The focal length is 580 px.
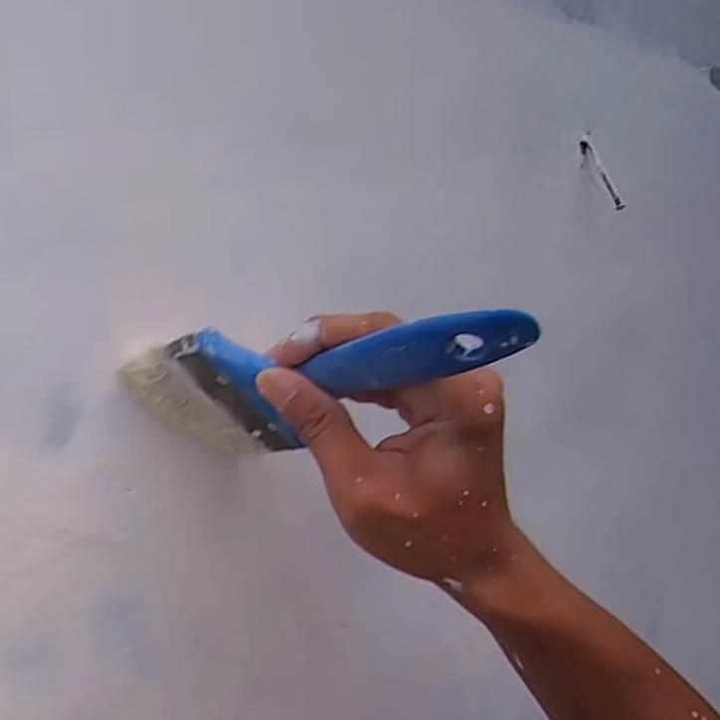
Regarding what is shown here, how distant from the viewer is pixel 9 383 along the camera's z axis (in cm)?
25.2

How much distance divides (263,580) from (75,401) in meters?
0.150

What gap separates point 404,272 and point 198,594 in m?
0.386

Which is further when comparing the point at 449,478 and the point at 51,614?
the point at 51,614

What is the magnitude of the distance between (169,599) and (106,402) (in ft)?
0.352

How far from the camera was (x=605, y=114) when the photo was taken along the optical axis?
69.2 centimetres

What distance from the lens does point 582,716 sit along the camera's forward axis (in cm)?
27.0

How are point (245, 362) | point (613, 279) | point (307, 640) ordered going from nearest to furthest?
1. point (245, 362)
2. point (307, 640)
3. point (613, 279)

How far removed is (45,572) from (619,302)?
2.044 ft

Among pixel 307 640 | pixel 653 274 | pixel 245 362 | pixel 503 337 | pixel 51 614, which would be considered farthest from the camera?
pixel 653 274

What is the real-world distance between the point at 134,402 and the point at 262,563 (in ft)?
0.410

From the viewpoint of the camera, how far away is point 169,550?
0.296m

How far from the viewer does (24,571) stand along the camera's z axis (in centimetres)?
26.0

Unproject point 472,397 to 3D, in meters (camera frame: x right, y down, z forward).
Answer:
(0.039, 0.013, 0.204)

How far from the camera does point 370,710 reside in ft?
1.325

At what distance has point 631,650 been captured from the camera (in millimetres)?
272

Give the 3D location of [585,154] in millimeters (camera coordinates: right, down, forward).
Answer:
(169, -154, 439)

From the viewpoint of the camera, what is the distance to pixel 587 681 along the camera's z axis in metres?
0.258

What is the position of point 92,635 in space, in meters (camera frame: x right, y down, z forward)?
(-0.127, 0.131, 0.278)

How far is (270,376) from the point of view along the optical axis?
226 millimetres

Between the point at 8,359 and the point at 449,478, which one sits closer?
the point at 449,478

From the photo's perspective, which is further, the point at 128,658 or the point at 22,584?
the point at 128,658

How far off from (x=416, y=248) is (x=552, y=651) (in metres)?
0.410
